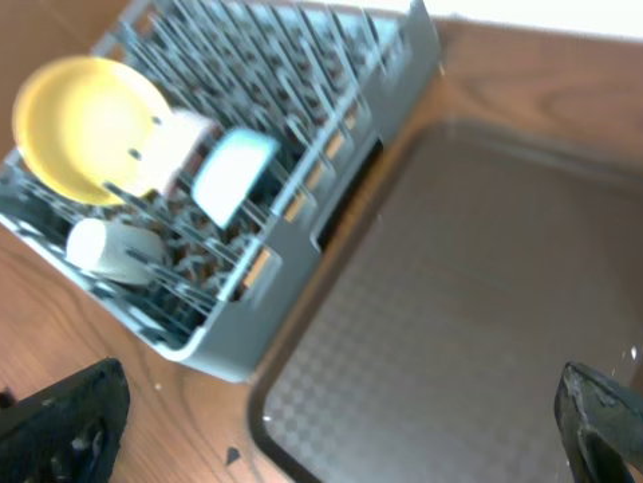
Query: How far off is pixel <260, 251> from whoever took this picture? I need it in cm. Just the number.
Result: 42.2
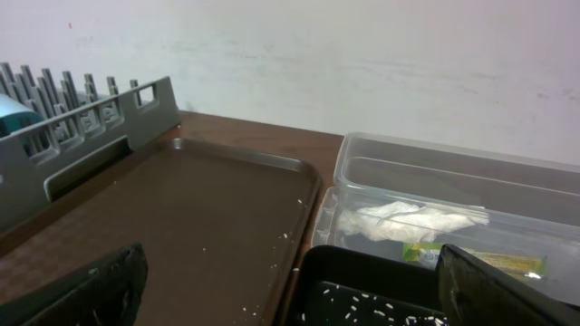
Query: How far off is pixel <244, 117> from whoever took this picture? I need it in cm. Just the number.
Result: 65.7
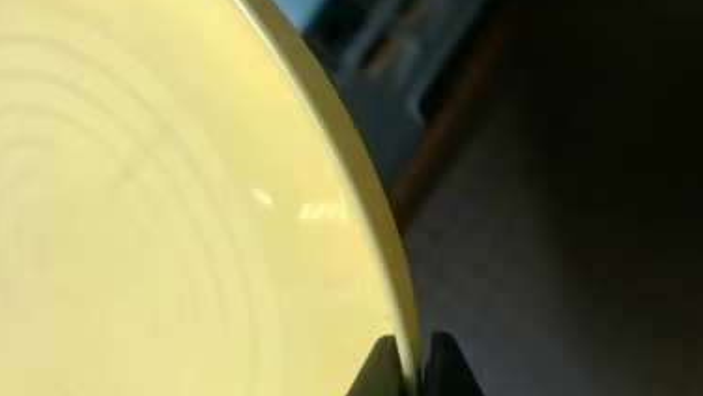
Query: How far off is pixel <584, 114> from whoever took this picture? I need it in cm. Just the number.
Result: 37.4
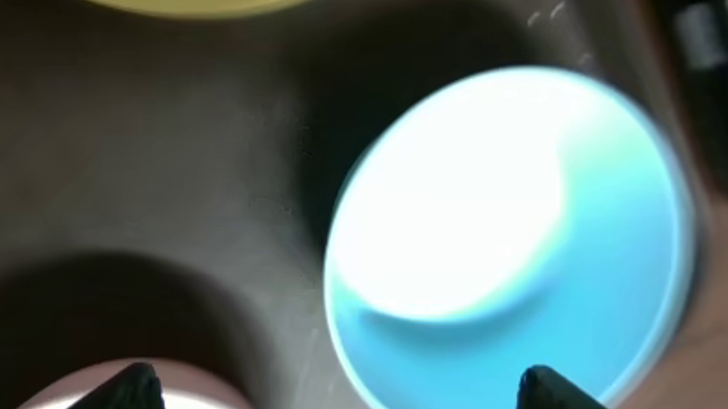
Query: How far off is pixel <274, 220> from whoever took this picture? I need it in cm. Just the number.
Result: 20.3
